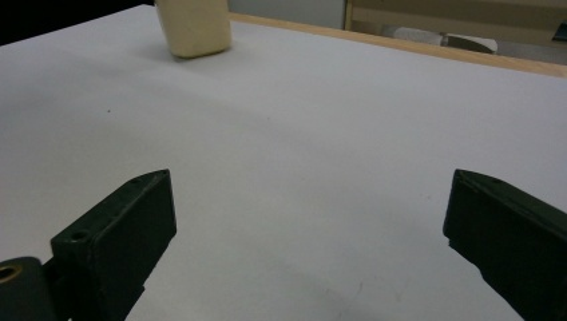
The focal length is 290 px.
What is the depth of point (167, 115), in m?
0.278
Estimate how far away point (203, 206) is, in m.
0.193
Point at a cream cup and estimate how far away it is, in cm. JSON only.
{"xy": [194, 26], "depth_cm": 34.8}
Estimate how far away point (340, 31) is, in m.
0.488
